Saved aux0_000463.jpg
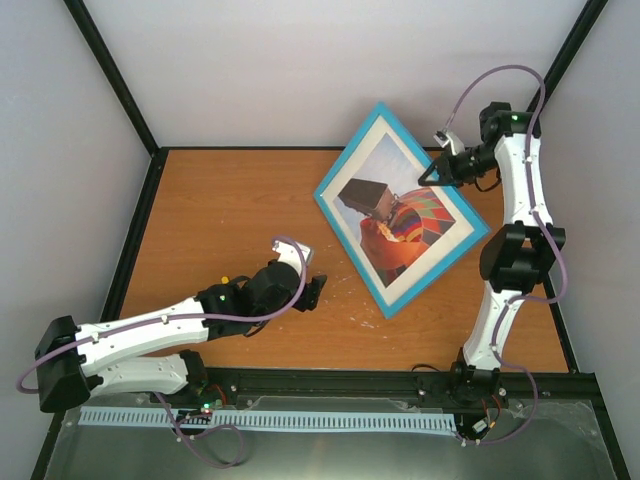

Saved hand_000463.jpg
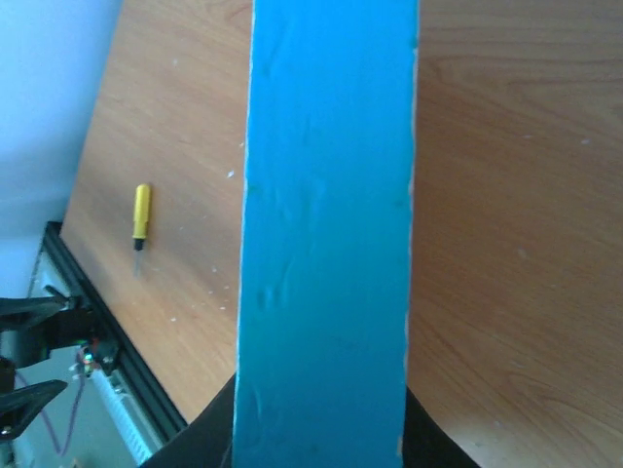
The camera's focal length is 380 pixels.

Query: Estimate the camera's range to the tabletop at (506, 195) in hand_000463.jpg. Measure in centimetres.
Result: 28.3
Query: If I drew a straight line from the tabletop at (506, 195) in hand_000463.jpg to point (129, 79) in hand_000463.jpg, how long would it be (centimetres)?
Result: 61.4
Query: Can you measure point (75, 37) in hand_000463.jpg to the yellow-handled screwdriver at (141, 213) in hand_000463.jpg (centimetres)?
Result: 39.8
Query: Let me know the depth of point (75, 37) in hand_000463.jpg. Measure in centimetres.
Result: 69.7
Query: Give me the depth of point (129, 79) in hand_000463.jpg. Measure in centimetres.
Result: 63.3
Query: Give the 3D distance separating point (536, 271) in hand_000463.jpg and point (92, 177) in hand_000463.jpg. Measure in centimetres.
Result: 72.5
